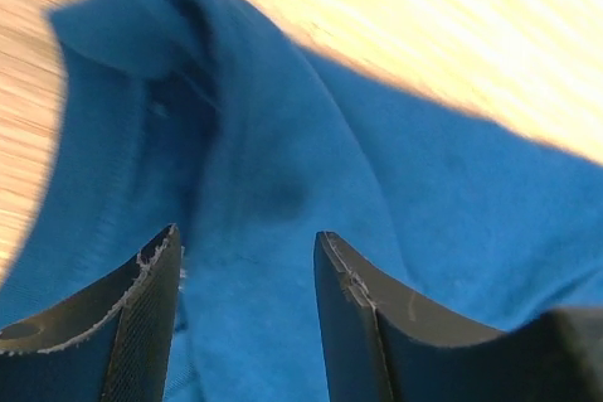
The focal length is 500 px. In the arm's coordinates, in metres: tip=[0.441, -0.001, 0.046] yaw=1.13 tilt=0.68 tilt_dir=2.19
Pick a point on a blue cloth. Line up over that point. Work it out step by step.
Blue cloth: at (208, 126)
Going straight down, the gripper lands at: (225, 214)
Error right in the image ≈ -0.005 m
Error up in the image ≈ 0.031 m
Image right, in the arm's axes = (cos(yaw), sin(yaw)) = (cos(1.13), sin(1.13)) = (0.427, 0.904)
Image up, in the arm's axes = (-sin(yaw), cos(yaw)) = (-0.904, 0.427)
Move = error right * image right + error up * image up = -0.005 * (0.427, 0.904) + 0.031 * (-0.904, 0.427) = (-0.030, 0.009) m
New position = tip + move = (0.441, -0.001) + (-0.030, 0.009) = (0.411, 0.008) m
Distance to move = sqrt((-0.030)^2 + 0.009^2) = 0.031 m
Already lined up (within 0.02 m)? 0.031 >= 0.02, so no
